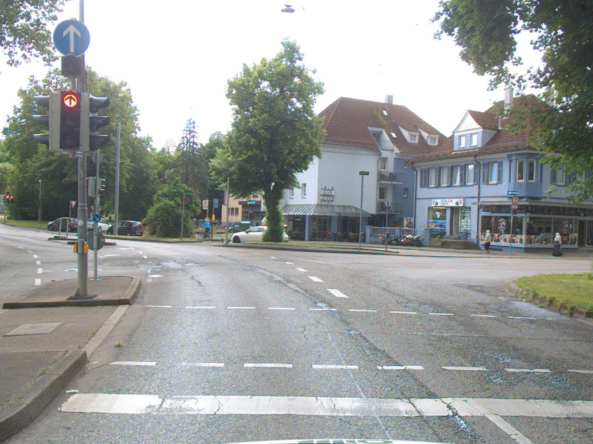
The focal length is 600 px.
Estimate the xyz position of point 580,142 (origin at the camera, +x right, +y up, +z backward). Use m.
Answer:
(6.95, 1.85, -14.42)

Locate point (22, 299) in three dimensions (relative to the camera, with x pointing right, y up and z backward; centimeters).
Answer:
(-482, -130, -1066)

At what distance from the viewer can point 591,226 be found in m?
46.2

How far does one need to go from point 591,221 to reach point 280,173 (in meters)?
25.4

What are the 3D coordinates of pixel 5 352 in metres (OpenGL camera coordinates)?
(-3.11, -1.33, -6.49)

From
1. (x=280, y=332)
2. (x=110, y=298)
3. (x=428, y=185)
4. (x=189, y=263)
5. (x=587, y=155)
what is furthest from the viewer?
(x=428, y=185)

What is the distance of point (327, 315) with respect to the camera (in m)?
9.72

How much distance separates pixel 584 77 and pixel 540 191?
1195 inches

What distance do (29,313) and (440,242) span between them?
135ft

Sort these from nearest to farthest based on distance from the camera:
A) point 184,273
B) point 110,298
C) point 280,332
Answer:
point 280,332, point 110,298, point 184,273

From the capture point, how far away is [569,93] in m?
17.1

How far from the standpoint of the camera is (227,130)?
129 ft

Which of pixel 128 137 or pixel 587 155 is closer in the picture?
pixel 587 155

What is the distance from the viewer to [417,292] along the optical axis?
13611mm

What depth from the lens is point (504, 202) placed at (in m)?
43.5

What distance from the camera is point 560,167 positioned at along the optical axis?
1777 centimetres

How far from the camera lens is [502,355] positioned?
279 inches

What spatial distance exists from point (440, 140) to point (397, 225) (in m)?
11.1

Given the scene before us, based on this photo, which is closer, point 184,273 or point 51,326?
point 51,326

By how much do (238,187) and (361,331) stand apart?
31992 millimetres

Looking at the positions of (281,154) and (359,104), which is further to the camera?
(359,104)

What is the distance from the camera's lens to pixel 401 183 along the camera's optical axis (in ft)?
194

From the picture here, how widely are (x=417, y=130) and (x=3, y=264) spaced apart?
4957 cm
